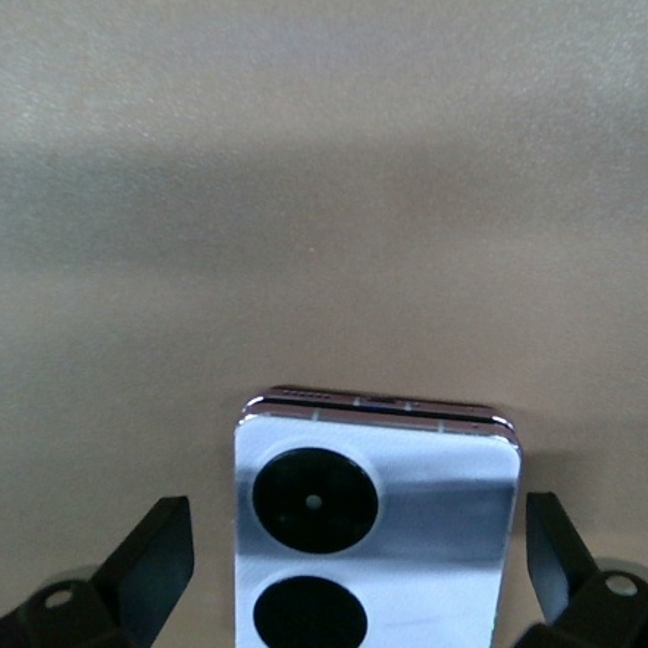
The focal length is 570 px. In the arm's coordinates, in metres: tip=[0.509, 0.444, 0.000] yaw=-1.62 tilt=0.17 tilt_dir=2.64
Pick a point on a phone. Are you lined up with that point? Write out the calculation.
Phone: pixel (379, 525)
Going straight down, the gripper lands at: (360, 504)
Gap right in the picture ≈ 0.008 m
Gap up in the picture ≈ 0.008 m, ignoring height (the point only appears below the landing spot because of the viewpoint)
Picture right, in the arm's axes = (cos(yaw), sin(yaw)) = (cos(-1.62), sin(-1.62)) = (-0.049, -0.999)
Picture up, in the arm's axes = (-sin(yaw), cos(yaw)) = (0.999, -0.049)
Move = gap right × picture right + gap up × picture up = 0.008 × (-0.049, -0.999) + 0.008 × (0.999, -0.049) = (0.008, -0.008) m
Goal = tip + move = (0.509, 0.444) + (0.008, -0.008) = (0.517, 0.436) m
Length of the move = √(0.008² + (-0.008)²) = 0.011 m
Lined up (within 0.02 m)? 0.011 < 0.02, so yes
